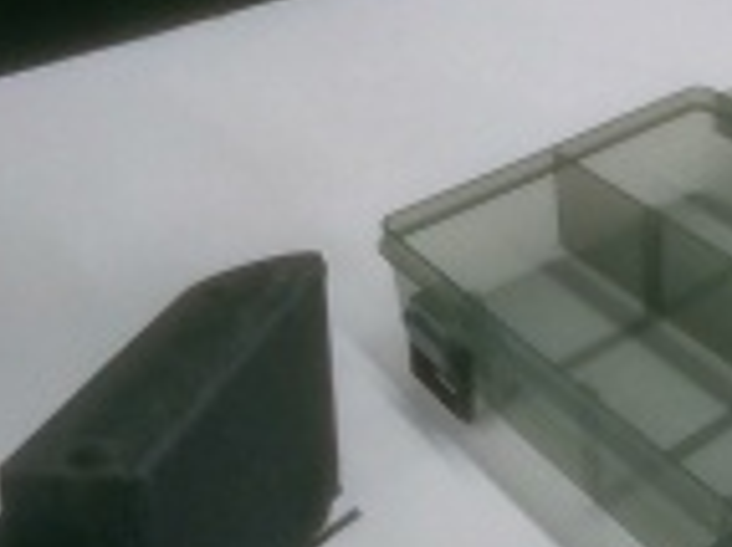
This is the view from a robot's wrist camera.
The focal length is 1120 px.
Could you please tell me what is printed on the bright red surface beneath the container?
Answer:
The surface beneath the container is white, not red, and no printing is visible on it.
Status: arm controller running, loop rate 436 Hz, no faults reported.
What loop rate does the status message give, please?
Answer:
436 Hz
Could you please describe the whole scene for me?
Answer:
A translucent, greenish-grey plastic container with internal dividers sits on a plain white surface at the right. A dark, angular object fills the lower left, and a dark area shows in the top left corner. The picture is rather blurry.
What's the z-distance of pixel <545, 508> from the camera? Measure in mm.
Answer:
~284 mm.
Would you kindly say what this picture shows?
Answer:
It shows a see-through, divided plastic container on a white surface, with a dark, angular object in the lower left.
